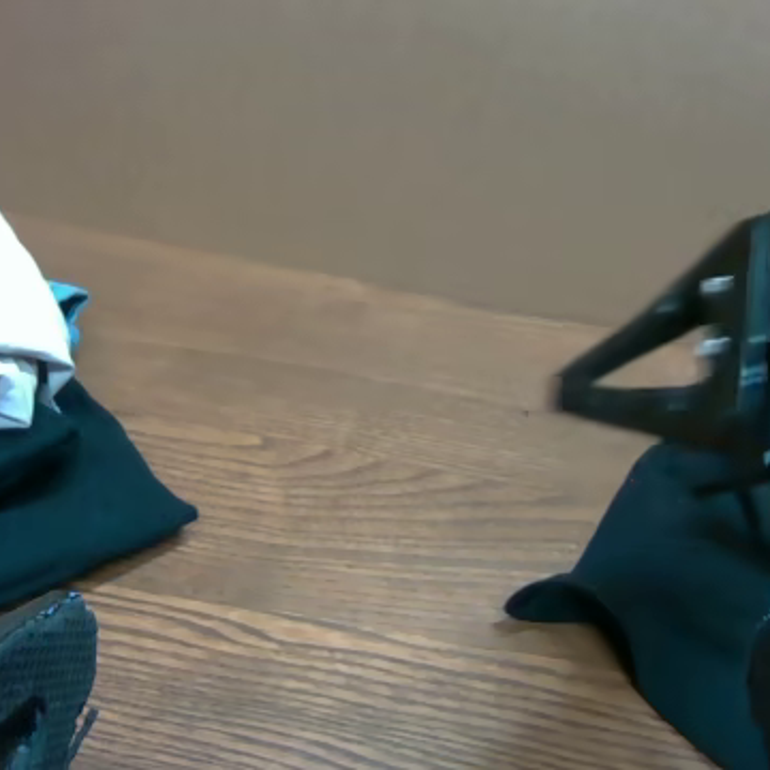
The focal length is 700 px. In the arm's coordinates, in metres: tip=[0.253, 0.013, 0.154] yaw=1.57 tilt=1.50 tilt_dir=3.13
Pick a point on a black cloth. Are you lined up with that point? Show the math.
Black cloth: pixel (20, 505)
Going straight down, the gripper lands: below the image
Gap right in the image ≈ -0.141 m
Gap up in the image ≈ 0.150 m
Image right, in the arm's axes = (cos(yaw), sin(yaw)) = (cos(1.57), sin(1.57)) = (0.001, 1.000)
Image up, in the arm's axes = (-sin(yaw), cos(yaw)) = (-1.000, 0.001)
Move = gap right × image right + gap up × image up = -0.141 × (0.001, 1.000) + 0.150 × (-1.000, 0.001) = (-0.150, -0.141) m
New position = tip + move = (0.253, 0.013) + (-0.150, -0.141) = (0.103, -0.128) m
Length of the move = √((-0.150)² + (-0.141)²) = 0.206 m
Lined up (within 0.02 m)? 0.206 ≥ 0.02, so no
